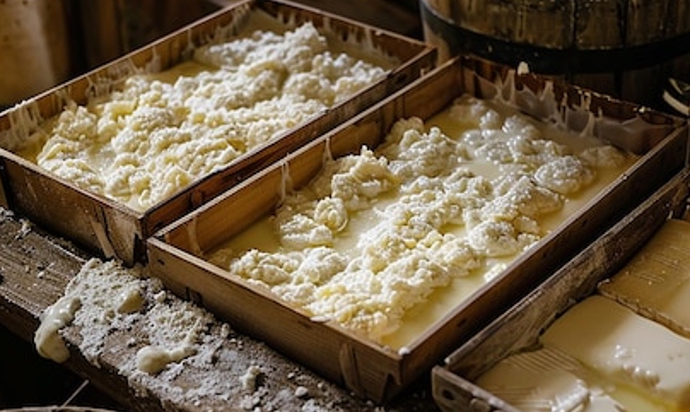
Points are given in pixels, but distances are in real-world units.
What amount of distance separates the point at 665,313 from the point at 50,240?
156 centimetres

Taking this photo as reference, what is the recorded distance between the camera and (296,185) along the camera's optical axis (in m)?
2.64

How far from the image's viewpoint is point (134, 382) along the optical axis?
223 cm

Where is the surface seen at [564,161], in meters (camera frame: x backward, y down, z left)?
(-2.60, -0.11, -0.57)

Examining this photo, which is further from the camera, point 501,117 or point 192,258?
point 501,117

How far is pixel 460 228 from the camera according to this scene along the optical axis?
98.2 inches

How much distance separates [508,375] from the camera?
6.59ft

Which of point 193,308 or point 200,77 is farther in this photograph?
point 200,77

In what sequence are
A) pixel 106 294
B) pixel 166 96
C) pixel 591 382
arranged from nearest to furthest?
1. pixel 591 382
2. pixel 106 294
3. pixel 166 96

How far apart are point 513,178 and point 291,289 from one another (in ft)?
2.26

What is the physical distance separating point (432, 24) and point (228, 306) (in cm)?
122

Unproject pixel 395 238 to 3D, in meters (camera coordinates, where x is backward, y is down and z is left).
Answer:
(-2.39, 0.08, -0.12)

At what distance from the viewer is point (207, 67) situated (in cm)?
326

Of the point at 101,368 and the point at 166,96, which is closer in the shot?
the point at 101,368

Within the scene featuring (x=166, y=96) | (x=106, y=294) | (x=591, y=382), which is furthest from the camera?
(x=166, y=96)

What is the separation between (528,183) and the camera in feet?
8.29

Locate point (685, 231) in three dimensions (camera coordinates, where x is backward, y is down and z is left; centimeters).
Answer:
(-234, 6, -80)

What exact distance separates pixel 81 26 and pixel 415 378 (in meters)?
2.78

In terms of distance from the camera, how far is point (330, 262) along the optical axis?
2348 mm

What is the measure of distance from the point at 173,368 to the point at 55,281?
1.58 ft

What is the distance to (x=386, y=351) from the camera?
1.99 meters

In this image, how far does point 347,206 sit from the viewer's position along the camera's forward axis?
101 inches

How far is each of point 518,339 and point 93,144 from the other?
1416mm
